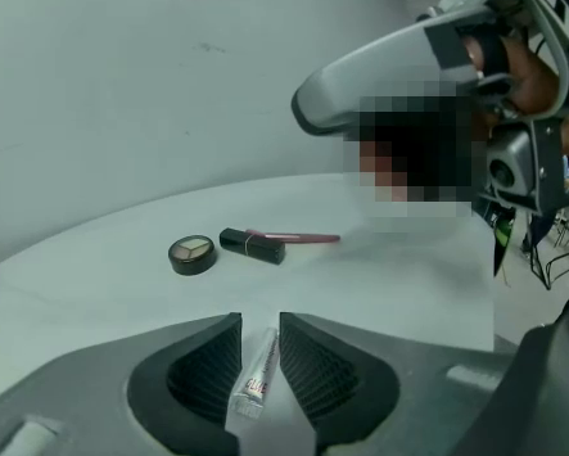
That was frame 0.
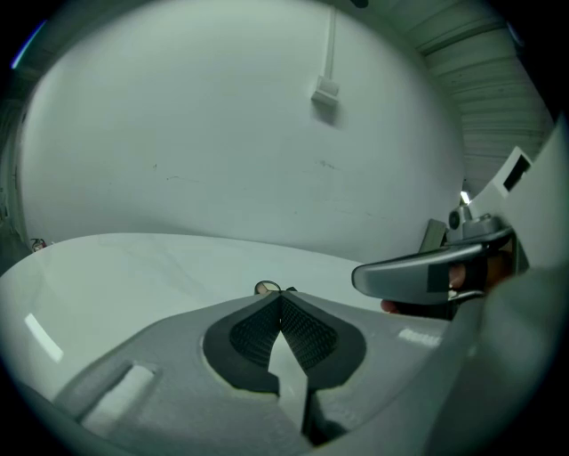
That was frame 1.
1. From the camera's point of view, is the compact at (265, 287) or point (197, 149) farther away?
point (197, 149)
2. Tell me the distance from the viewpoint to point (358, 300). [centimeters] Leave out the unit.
26
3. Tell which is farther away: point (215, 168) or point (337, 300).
point (215, 168)
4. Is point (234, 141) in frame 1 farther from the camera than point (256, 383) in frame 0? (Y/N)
Y
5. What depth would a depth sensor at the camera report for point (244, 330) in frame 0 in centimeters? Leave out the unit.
13
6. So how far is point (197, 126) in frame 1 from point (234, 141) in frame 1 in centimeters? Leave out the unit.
13
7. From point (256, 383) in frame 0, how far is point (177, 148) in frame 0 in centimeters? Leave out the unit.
41
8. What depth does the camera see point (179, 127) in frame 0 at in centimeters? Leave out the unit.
33
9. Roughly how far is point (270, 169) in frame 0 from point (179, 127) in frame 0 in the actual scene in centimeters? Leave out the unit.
28
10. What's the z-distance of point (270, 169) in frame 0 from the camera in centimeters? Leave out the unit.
55
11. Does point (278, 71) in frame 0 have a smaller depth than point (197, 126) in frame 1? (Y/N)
N
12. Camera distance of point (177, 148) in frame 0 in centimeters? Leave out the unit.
35
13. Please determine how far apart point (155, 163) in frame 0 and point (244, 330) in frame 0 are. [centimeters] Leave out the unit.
36
